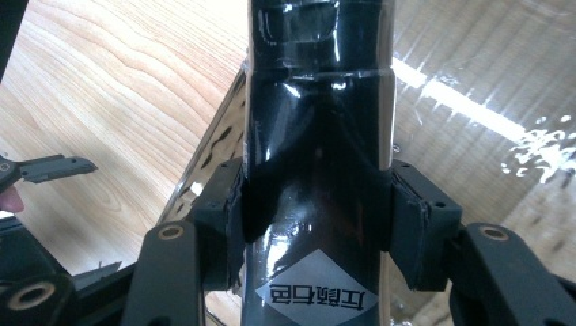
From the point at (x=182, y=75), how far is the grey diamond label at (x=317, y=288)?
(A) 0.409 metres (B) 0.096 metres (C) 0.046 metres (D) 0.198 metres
D
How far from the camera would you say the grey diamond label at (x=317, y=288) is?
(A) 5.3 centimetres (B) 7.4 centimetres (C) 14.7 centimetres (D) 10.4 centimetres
B
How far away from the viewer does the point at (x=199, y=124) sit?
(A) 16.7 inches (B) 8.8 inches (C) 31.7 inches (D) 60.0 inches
B
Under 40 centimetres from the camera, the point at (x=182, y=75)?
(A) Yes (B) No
A
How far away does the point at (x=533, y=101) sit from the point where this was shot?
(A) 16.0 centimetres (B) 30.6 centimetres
A
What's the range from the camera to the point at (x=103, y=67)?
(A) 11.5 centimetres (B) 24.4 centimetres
B
